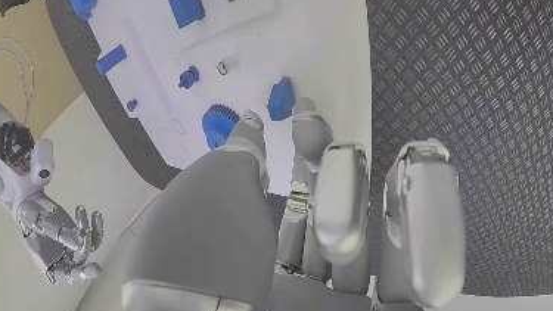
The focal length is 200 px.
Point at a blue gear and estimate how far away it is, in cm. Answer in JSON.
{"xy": [218, 120], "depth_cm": 19.0}
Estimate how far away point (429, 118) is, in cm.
10.6
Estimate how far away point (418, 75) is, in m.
0.10
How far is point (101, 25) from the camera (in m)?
0.21
